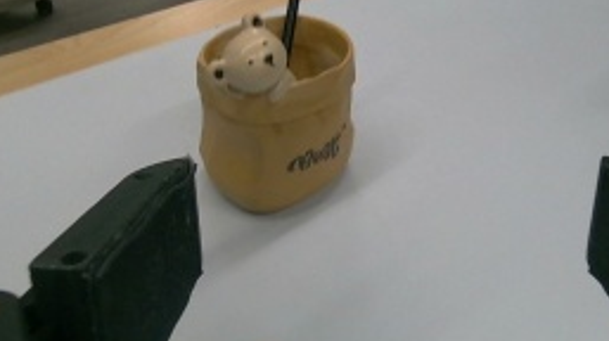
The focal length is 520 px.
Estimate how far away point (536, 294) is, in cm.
24.2
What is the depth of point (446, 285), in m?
0.245
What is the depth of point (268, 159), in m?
0.249
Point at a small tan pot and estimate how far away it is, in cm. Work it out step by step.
Pixel: (276, 143)
Edge pixels: (203, 117), (350, 112)
Span in pixels = √((350 − 203)² + (117 − 112)²) = 147 px
Physical span ≈ 7.4 cm
Depth = focal length × physical span / span in pixels = 520 × 7.4 / 147 = 26.2 cm
